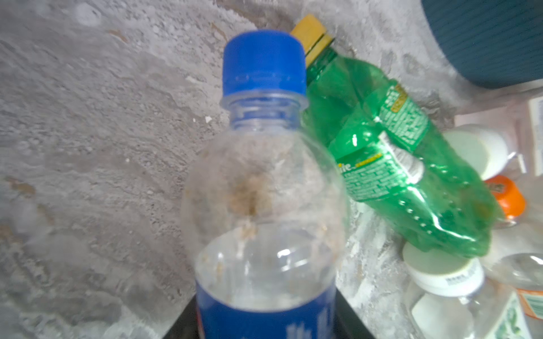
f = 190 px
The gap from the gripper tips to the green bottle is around 8.7 cm.
